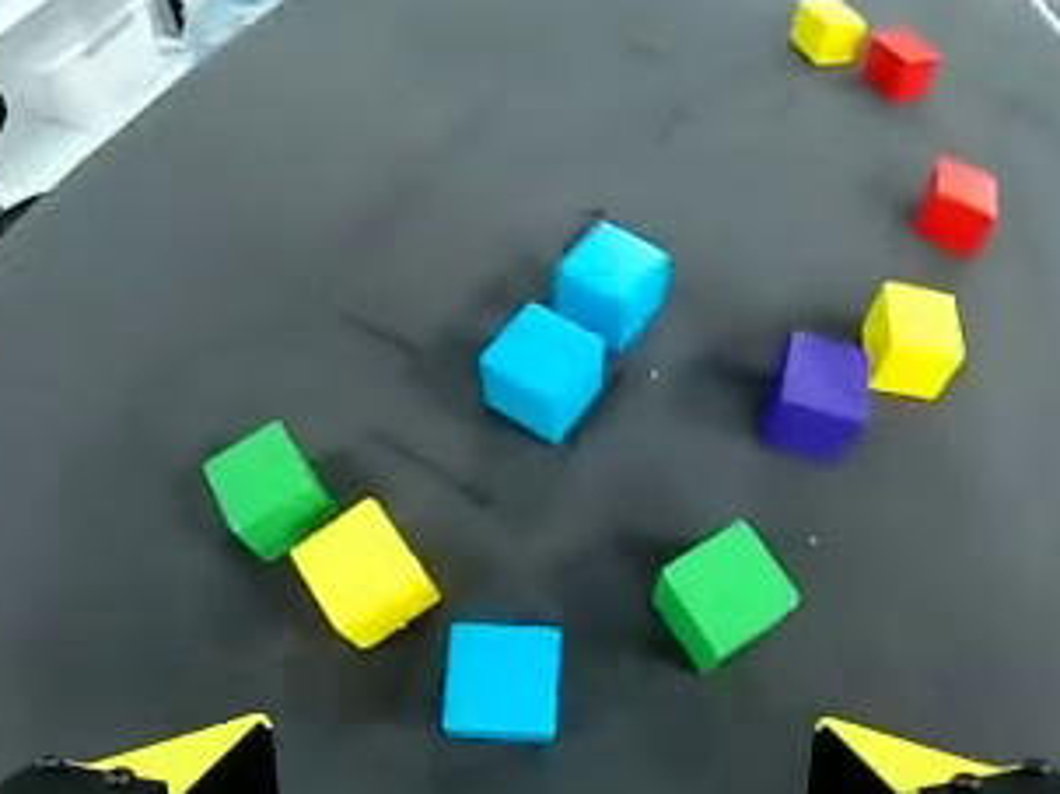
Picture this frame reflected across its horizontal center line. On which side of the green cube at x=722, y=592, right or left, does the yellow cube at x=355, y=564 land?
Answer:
Left
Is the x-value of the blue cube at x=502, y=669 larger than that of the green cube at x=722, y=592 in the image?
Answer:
No
